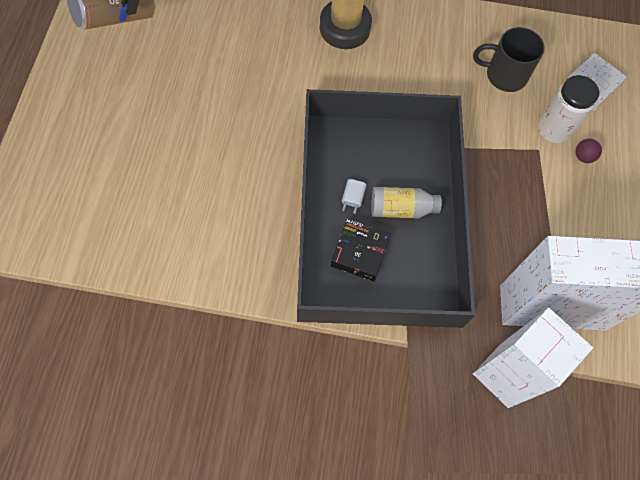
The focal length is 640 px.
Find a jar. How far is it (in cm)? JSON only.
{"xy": [568, 108], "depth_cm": 104.1}
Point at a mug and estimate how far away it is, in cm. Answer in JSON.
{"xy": [507, 68], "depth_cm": 111.9}
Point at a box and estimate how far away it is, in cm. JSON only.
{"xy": [575, 283], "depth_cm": 80.9}
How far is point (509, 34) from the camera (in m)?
1.133
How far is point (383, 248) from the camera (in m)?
1.015
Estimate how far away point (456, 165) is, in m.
1.067
